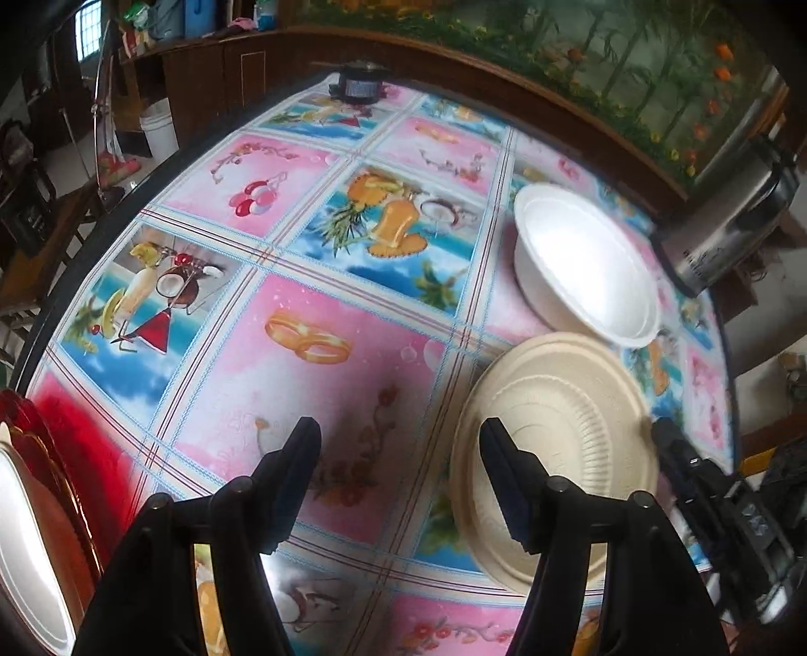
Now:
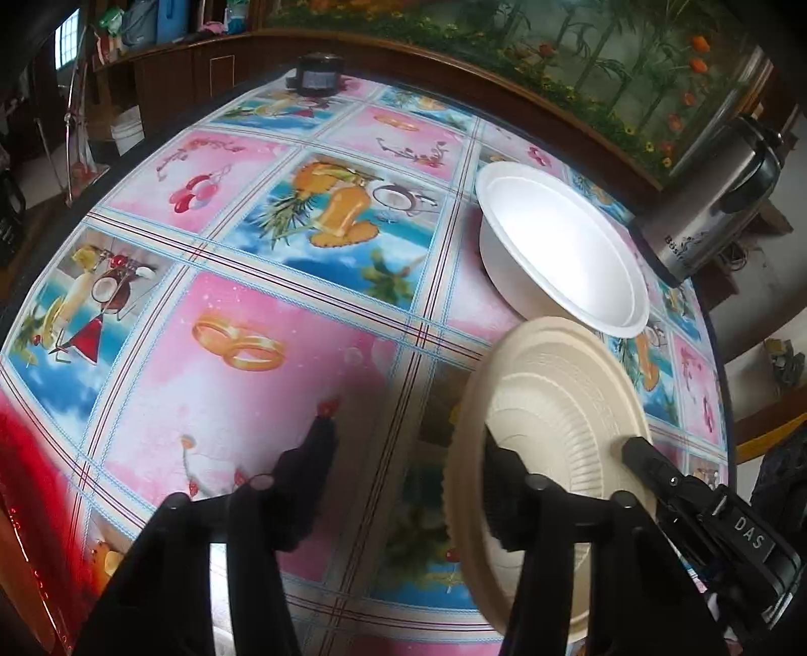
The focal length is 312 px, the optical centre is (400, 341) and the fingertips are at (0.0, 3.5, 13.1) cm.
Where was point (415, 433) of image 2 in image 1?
[458, 421]
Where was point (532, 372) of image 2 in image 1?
[549, 374]
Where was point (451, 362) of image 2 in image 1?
[489, 361]
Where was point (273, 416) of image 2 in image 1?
[341, 403]
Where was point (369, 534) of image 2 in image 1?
[416, 504]
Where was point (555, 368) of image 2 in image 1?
[570, 373]
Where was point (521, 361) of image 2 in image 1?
[540, 366]
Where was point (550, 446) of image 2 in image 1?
[564, 434]
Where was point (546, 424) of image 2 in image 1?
[561, 415]
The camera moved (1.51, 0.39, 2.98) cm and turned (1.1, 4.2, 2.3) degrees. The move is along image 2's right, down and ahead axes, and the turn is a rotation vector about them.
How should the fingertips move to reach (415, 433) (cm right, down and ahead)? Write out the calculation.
Same point in image 1: (458, 421)
Lens distortion: too large to triangulate
Depth ≈ 14.4 cm
Right of the camera ≈ 0.7 cm
Down from the camera ≈ 4.4 cm
Offset = (right, down, depth) − fingertips = (0.7, 4.4, 14.4) − (0.0, 3.5, 13.1) = (0.7, 0.9, 1.3) cm
Between the fingers? maybe
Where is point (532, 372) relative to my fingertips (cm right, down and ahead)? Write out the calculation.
Same point in image 1: (549, 374)
Lens distortion: small
Without the rotation = (549, 374) rotated by (-1.1, -4.2, -2.3) degrees = (523, 374)
Shift in x = 523 − 532 = -9 px, too small to triangulate
Depth ≈ 14.1 cm
Right of the camera ≈ 6.4 cm
Down from the camera ≈ 1.5 cm
Offset = (right, down, depth) − fingertips = (6.4, 1.5, 14.1) − (0.0, 3.5, 13.1) = (6.4, -2.0, 1.0) cm
Between the fingers? no
